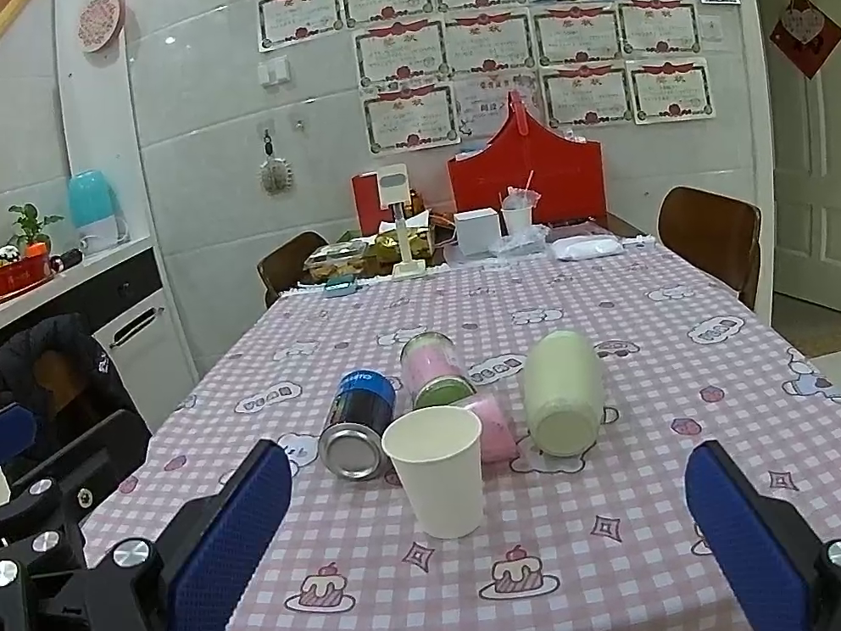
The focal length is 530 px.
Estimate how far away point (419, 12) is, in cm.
139.8
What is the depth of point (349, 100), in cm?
147.9
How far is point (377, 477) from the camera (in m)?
0.46
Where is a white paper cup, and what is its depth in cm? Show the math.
Position in the image: (429, 444)
Opposite edges: (398, 474), (482, 471)
Apparent size = √((482 − 398)² + (474 − 471)²) = 84 px
Real size ≈ 6.0 cm
Distance = focal length × real size / apparent size = 530 × 6.0 / 84 = 37.9 cm
